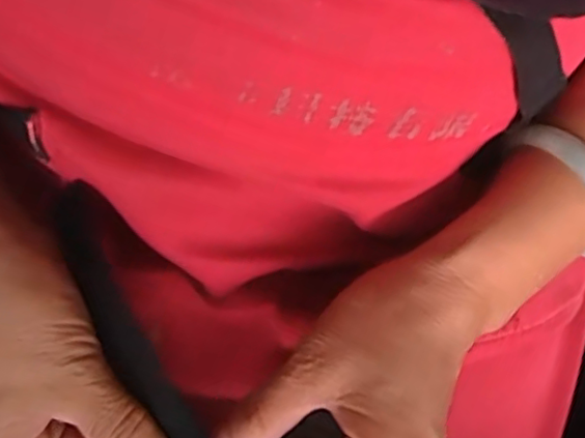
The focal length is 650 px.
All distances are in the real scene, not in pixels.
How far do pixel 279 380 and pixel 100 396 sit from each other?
0.224ft

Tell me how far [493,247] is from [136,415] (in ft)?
0.515

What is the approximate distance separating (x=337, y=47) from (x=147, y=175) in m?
0.096

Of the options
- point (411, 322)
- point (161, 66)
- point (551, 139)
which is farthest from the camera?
point (551, 139)

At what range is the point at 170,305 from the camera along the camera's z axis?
0.346 meters

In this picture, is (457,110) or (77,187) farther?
(77,187)

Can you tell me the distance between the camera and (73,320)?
0.822ft

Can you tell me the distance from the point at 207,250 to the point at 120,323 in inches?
1.89

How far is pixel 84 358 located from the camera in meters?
0.250

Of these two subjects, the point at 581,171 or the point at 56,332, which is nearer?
the point at 56,332

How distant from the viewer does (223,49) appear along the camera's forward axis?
224 mm

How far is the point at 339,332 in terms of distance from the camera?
0.848 ft

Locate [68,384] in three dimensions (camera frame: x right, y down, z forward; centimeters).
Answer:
(-8.3, 6.2, 24.7)

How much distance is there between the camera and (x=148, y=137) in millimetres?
255

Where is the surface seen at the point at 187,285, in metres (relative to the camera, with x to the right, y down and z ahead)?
(-0.055, 0.035, 0.347)

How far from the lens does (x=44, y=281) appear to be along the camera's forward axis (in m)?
0.248

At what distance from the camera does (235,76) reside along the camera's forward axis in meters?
0.231

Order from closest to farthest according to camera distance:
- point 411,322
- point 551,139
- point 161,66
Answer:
point 161,66 → point 411,322 → point 551,139

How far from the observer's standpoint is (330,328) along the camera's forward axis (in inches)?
10.27

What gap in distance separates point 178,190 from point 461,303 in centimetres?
12.5

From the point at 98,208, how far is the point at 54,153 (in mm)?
29

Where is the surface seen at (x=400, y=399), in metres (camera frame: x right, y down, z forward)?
(0.040, 0.067, 0.242)

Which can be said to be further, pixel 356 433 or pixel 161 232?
pixel 161 232
